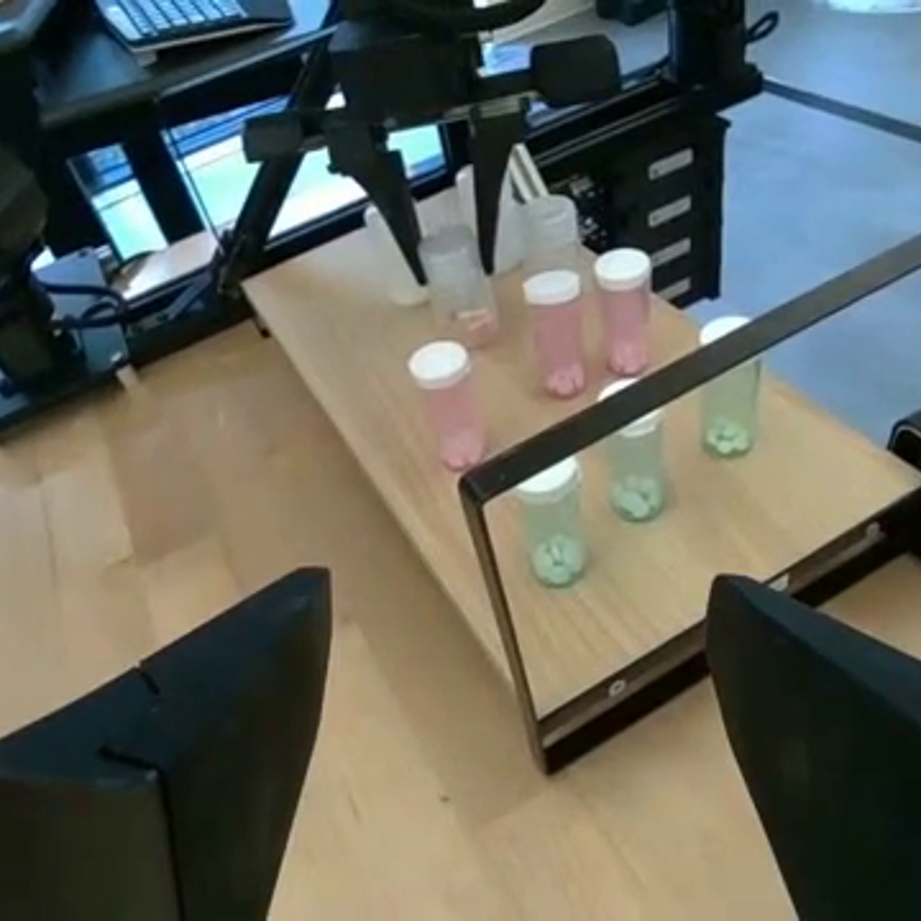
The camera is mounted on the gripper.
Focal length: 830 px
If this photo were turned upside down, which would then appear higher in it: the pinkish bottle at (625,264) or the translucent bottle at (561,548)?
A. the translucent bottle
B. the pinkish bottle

A

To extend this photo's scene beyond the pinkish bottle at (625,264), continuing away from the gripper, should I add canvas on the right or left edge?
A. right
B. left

A

